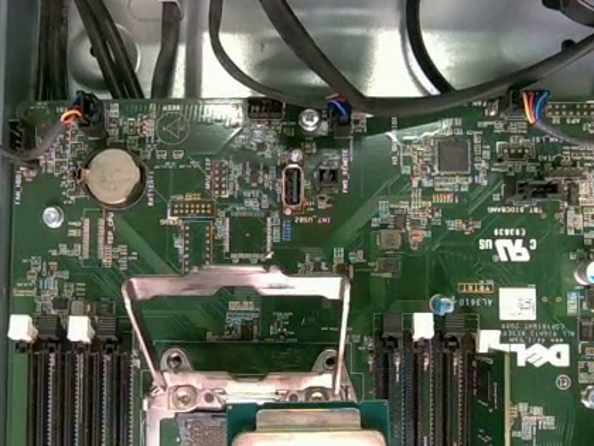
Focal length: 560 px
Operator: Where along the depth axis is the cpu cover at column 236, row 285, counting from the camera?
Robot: Close to 0.198 m.
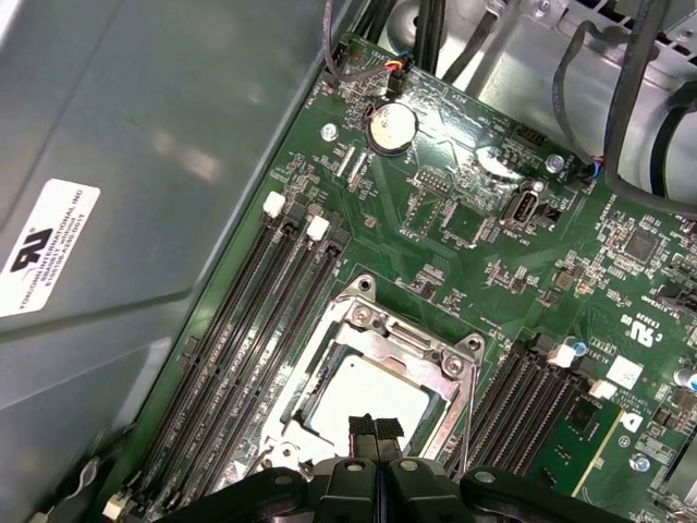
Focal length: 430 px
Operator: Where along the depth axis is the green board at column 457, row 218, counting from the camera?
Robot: Close to 0.192 m.
